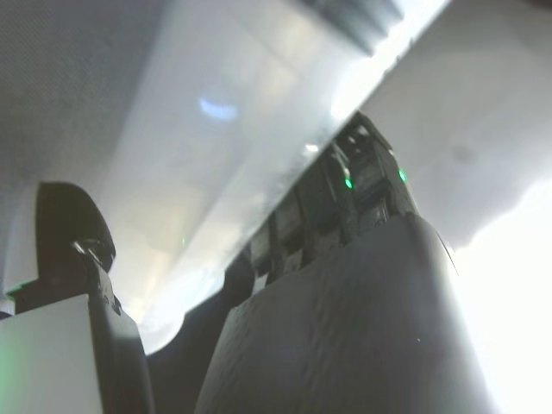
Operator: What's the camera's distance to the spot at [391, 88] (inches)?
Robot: The depth is 15.6 inches.
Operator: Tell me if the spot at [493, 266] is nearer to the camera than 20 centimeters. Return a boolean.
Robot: false
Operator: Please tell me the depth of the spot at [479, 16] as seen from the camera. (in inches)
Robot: Approximately 14.3 inches.
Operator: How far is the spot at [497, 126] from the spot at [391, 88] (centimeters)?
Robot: That's roughly 15.1 centimeters.
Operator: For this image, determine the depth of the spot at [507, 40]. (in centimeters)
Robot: The spot at [507, 40] sits about 36.2 centimeters away.
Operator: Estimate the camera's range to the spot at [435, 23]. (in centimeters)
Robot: Roughly 37.0 centimeters from the viewpoint.
